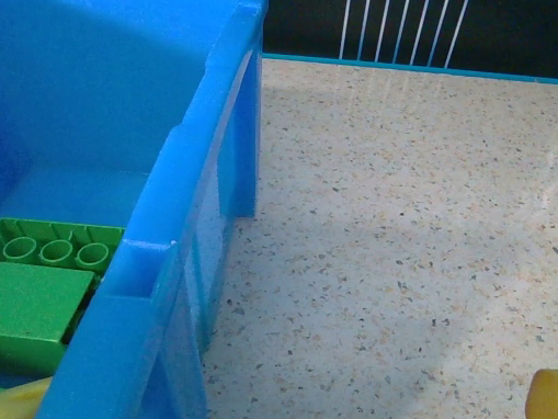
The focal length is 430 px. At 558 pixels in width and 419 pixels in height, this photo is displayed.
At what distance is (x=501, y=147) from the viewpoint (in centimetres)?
31.9

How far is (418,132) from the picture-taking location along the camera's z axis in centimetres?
32.8

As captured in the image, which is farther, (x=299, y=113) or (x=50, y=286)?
(x=299, y=113)

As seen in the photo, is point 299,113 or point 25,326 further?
point 299,113

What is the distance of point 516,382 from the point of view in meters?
0.180

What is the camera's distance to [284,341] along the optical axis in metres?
0.192

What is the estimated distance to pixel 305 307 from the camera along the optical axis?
20.6 cm

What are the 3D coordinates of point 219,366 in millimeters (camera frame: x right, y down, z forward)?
(-25, 67, 182)

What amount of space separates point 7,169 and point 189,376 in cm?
19.8

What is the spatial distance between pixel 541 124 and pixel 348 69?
174 mm

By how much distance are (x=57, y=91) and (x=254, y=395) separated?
0.603 ft

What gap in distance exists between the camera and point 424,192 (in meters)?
0.275

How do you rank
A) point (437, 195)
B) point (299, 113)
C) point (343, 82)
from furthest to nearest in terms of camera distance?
1. point (343, 82)
2. point (299, 113)
3. point (437, 195)

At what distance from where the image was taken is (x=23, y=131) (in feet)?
0.815

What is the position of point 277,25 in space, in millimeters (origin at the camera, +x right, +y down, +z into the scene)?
(0, -179, 430)

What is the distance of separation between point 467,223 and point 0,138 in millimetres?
271

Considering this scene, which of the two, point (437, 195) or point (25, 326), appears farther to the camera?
point (437, 195)

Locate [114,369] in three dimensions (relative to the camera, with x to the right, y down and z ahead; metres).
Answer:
(-0.025, 0.025, 0.067)

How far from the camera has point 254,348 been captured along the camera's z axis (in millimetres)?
189

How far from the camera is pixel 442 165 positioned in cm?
29.8

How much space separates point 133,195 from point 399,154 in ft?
0.593

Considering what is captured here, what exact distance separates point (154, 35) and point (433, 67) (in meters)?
0.327

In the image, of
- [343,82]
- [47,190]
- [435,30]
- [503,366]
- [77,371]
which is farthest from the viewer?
[435,30]
